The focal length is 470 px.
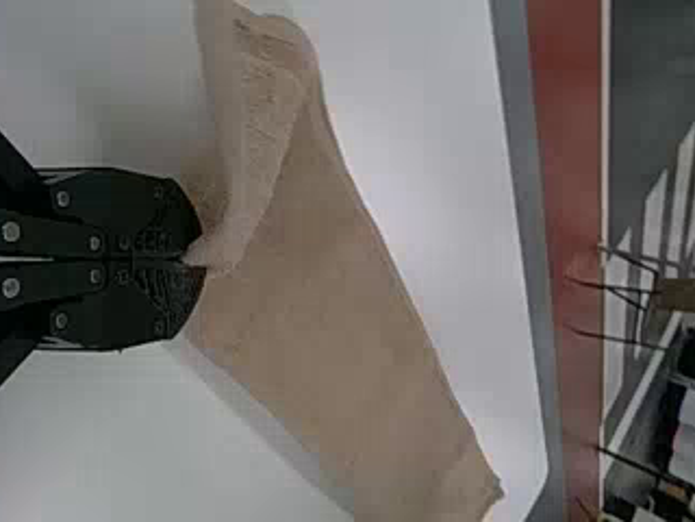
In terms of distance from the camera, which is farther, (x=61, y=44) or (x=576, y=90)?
(x=576, y=90)

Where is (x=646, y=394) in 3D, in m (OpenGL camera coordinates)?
(4.187, -1.873, -6.410)

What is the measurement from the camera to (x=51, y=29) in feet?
0.723

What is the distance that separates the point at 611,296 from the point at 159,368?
438.3cm

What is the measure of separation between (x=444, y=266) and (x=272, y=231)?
227mm

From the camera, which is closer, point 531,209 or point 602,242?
point 531,209

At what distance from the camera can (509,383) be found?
69.6cm

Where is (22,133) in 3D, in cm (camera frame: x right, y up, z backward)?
(-15.2, 6.0, -22.3)

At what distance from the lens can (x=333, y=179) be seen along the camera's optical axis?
1.164ft

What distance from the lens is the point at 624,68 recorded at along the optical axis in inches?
115.72

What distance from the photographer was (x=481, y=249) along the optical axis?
21.26 inches

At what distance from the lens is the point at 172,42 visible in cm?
25.8

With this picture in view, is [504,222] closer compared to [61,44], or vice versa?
[61,44]

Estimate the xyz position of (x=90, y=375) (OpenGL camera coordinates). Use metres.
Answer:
(-0.149, -0.066, -0.277)

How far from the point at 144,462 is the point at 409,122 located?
1.077 feet

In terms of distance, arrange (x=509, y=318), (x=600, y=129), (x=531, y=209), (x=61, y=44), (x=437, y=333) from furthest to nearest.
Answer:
(x=600, y=129)
(x=531, y=209)
(x=509, y=318)
(x=437, y=333)
(x=61, y=44)

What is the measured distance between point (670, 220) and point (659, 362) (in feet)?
9.204

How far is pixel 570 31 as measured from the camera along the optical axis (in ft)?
7.510

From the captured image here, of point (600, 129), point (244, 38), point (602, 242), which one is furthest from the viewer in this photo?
point (602, 242)

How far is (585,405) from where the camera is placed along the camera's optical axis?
4.241 meters

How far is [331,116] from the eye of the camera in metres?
0.342

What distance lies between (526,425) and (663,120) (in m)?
4.153

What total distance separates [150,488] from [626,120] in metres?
3.730
